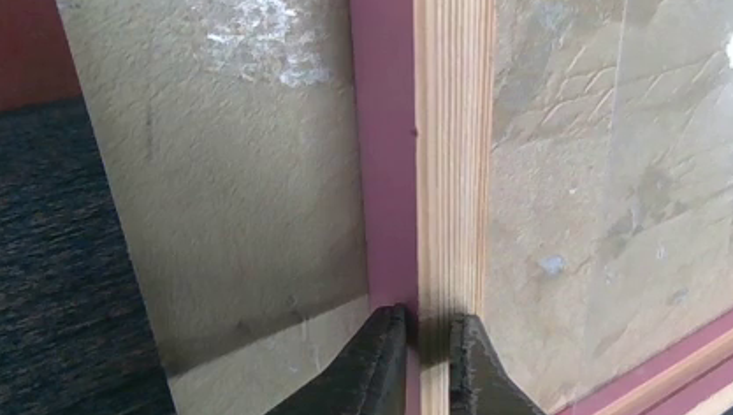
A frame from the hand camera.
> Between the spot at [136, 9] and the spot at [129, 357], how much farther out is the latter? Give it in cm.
Around 2.2 cm
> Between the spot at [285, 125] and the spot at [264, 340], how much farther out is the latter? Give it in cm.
Around 2.1 cm
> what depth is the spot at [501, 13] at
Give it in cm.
Around 14.1 cm
